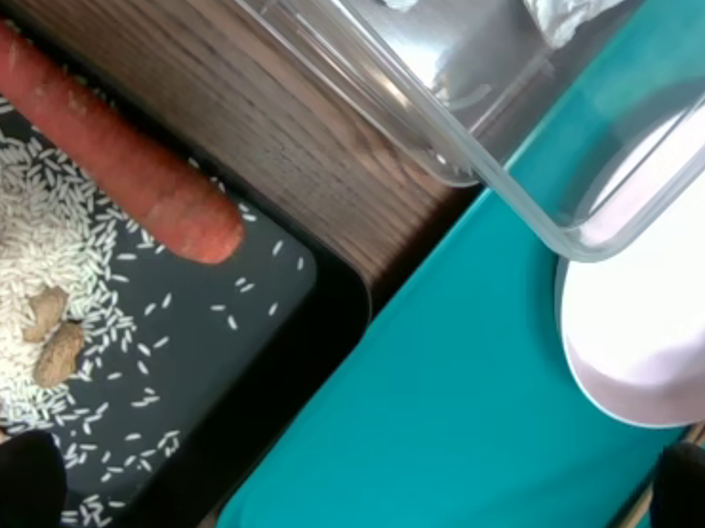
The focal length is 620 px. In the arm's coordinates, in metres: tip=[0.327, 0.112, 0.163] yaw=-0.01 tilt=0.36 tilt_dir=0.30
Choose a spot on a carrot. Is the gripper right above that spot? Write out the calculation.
Carrot: at (143, 176)
Where the gripper would land: (223, 210)
Error right in the picture ≈ -0.025 m
Error up in the picture ≈ 0.014 m
Picture right, in the arm's axes = (cos(yaw), sin(yaw)) = (cos(-0.01), sin(-0.01)) = (1.000, -0.010)
Picture up, in the arm's axes = (-sin(yaw), cos(yaw)) = (0.010, 1.000)
Move = error right × picture right + error up × picture up = -0.025 × (1.000, -0.010) + 0.014 × (0.010, 1.000) = (-0.025, 0.014) m
Target = tip + move = (0.327, 0.112) + (-0.025, 0.014) = (0.302, 0.126) m
Distance to move = √((-0.025)² + 0.014²) = 0.029 m
Lined up (within 0.02 m)? 0.029 ≥ 0.02, so no
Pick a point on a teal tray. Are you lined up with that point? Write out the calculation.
Teal tray: at (448, 475)
Where the gripper would land: (223, 210)
Error right in the picture ≈ 0.116 m
Error up in the picture ≈ -0.171 m
Picture right, in the arm's axes = (cos(yaw), sin(yaw)) = (cos(-0.01), sin(-0.01)) = (1.000, -0.010)
Picture up, in the arm's axes = (-sin(yaw), cos(yaw)) = (0.010, 1.000)
Move = error right × picture right + error up × picture up = 0.116 × (1.000, -0.010) + (-0.171) × (0.010, 1.000) = (0.114, -0.172) m
Target = tip + move = (0.327, 0.112) + (0.114, -0.172) = (0.441, -0.060) m
Distance to move = √(0.114² + (-0.172)²) = 0.206 m
Lined up (within 0.02 m)? 0.206 ≥ 0.02, so no
